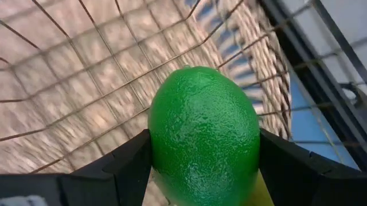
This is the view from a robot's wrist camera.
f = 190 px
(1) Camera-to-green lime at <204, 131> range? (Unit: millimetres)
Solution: 81 mm
